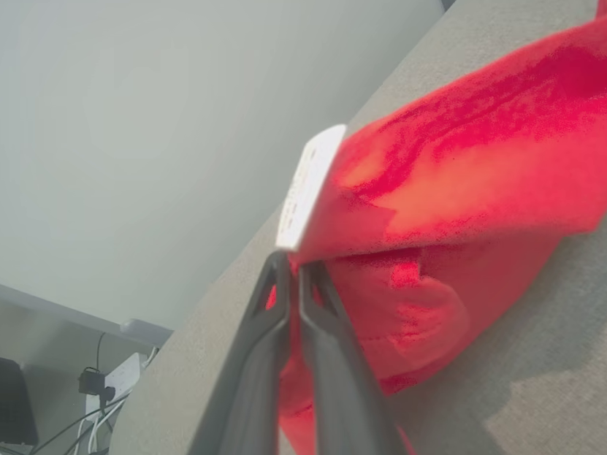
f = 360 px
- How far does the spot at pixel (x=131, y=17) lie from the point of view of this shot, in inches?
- Approximately 17.5 in.
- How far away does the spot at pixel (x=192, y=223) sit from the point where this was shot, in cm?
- Approximately 62.9 cm.
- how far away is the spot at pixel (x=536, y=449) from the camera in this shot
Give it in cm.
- Approximately 20.2 cm.
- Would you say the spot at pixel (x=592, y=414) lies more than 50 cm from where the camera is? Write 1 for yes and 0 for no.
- 0
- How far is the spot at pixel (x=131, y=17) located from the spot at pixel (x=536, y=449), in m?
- Approximately 0.577 m.
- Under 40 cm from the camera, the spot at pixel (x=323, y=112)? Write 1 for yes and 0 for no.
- 0
